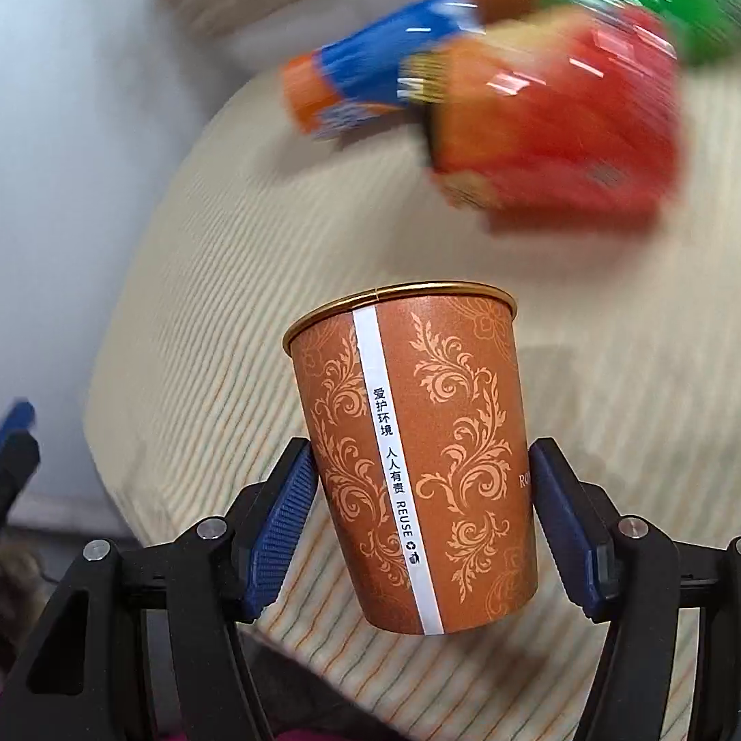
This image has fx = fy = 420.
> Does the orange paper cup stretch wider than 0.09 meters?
no
